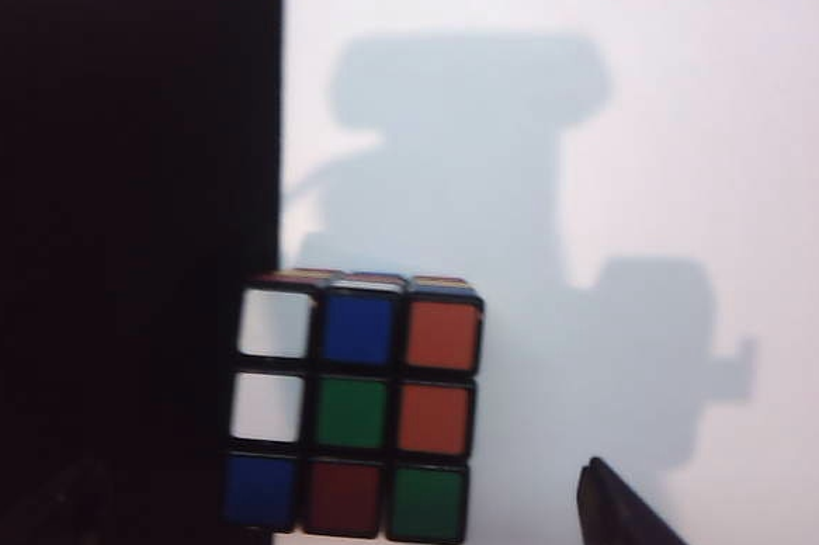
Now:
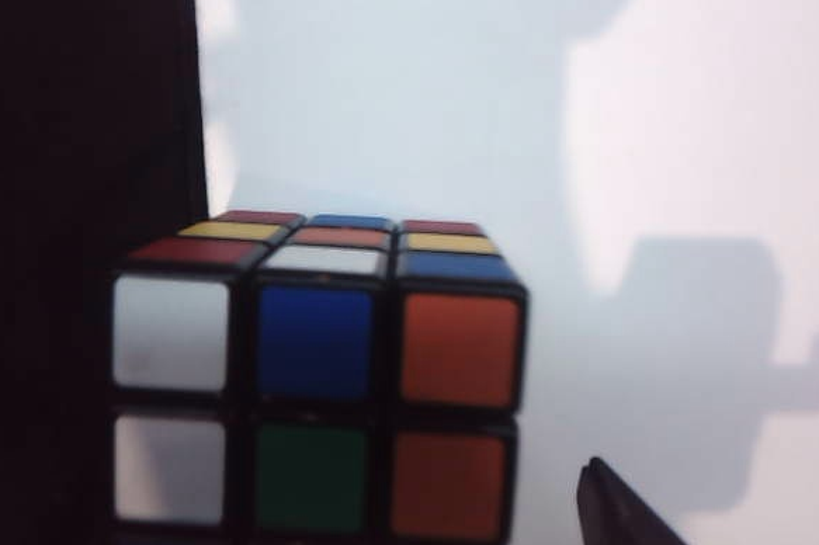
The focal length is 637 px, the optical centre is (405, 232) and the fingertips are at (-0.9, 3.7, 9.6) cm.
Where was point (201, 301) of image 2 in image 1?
[294, 304]
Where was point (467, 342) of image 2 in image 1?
[446, 330]
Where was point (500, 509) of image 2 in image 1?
[465, 435]
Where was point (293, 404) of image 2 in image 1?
[343, 366]
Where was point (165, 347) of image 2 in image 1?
[271, 331]
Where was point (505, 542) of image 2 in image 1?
[467, 458]
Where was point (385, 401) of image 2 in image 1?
[397, 364]
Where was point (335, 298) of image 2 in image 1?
[371, 303]
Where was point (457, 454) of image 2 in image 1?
[438, 398]
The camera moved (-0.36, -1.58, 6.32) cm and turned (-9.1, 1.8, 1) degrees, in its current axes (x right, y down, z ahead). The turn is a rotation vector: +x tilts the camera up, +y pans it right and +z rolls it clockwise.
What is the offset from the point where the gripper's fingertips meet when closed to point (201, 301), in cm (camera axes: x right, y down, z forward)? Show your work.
Same point in image 1: (294, 304)
Lens distortion: small
Without the rotation = (294, 304) rotated by (9.1, -1.8, -1) degrees = (274, 205)
Disparity in y = 205 - 301 = -96 px
Pixels from centre = 205 - 232 = -27 px
Depth = (focal length · move down - pixels from centre · move ahead) / disparity = (637 · (-1.58) - (-27) · 6.32) / (-96) = (-1006.46 - (-170.64)) / (-96) = -835.82 / (-96) = 8.7 cm
Right of the camera = (x - centre x) · depth / focal length = (201 - 405) · 8.7 / 637 = -2.8 cm
Down from the camera = (y - centre y) · depth / focal length = (301 - 232) · 8.7 / 637 = 0.9 cm
Offset = (right, down, depth) - fingertips = (-2.8, 0.9, 8.7) - (-0.9, 3.7, 9.6) = (-1.9, -2.8, -0.9) cm
If I closed now, would that point be between the fingertips? no
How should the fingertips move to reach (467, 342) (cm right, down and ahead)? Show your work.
Same point in image 1: (446, 330)
Lens distortion: small
Without the rotation = (446, 330) rotated by (9.1, -1.8, -1) degrees = (426, 227)
Disparity in y = 227 - 342 = -115 px
Pixels from centre = 227 - 232 = -5 px
Depth = (focal length · move down - pixels from centre · move ahead) / disparity = (637 · (-1.58) - (-5) · 6.32) / (-115) = (-1006.46 - (-31.6)) / (-115) = -974.86 / (-115) = 8.5 cm
Right of the camera = (x - centre x) · depth / focal length = (467 - 405) · 8.5 / 637 = 0.8 cm
Down from the camera = (y - centre y) · depth / focal length = (342 - 232) · 8.5 / 637 = 1.5 cm
Offset = (right, down, depth) - fingertips = (0.8, 1.5, 8.5) - (-0.9, 3.7, 9.6) = (1.7, -2.2, -1.1) cm
If I closed now, would that point be between the fingertips? no
